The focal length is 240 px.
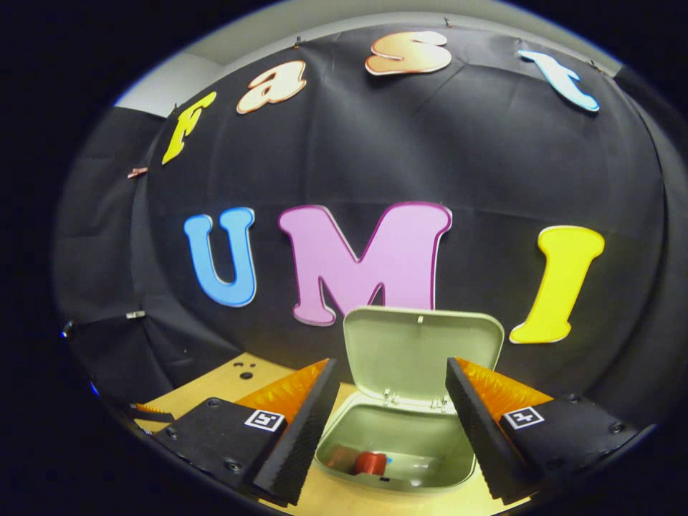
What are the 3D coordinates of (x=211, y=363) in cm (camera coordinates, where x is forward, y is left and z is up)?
(77.8, 60.8, -49.4)

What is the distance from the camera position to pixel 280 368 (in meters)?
0.744

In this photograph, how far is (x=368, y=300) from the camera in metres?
0.456

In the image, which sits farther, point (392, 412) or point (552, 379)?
point (552, 379)

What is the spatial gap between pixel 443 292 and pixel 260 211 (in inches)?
17.35

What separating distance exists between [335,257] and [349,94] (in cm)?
40.1

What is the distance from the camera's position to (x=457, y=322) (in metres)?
0.202

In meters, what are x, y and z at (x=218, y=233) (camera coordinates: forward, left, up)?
(0.557, 0.344, 0.077)

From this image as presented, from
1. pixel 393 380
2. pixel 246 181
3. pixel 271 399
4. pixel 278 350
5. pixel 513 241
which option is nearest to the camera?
pixel 271 399

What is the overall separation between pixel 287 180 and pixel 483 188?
1.247 feet

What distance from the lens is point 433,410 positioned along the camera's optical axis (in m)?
0.246

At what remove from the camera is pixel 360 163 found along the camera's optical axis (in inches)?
15.45

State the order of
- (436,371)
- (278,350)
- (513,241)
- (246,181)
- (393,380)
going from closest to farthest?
(436,371), (393,380), (513,241), (246,181), (278,350)

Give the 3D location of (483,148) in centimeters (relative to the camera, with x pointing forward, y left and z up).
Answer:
(29.8, -22.4, 21.8)

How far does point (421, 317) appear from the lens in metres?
0.218

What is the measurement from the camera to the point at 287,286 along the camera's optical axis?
534 millimetres

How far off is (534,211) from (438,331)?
11.52 inches

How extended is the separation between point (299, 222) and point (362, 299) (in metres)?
0.219

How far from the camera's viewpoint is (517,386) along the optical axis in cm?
7.4

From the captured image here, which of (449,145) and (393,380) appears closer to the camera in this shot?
(393,380)

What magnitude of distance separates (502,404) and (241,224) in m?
0.585

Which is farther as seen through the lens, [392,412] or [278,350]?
[278,350]

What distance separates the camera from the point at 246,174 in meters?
0.492
